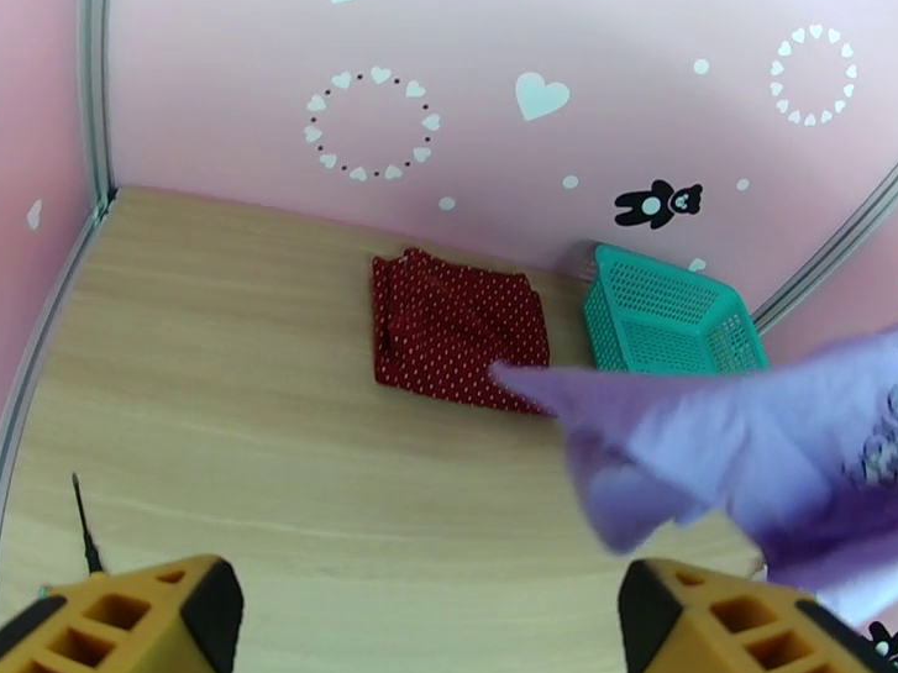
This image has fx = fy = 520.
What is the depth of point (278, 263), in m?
0.641
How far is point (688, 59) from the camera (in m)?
0.499
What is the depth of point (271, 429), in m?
0.520
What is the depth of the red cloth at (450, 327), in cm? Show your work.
True size ≈ 22.6 cm
Edge pixels: (374, 315), (547, 344)
Apparent size = √((547 - 374)² + (344 - 315)²) = 175 px
Distance from the camera = focal length · true size / apparent size = 520 · 22.6 / 175 = 67.2 cm
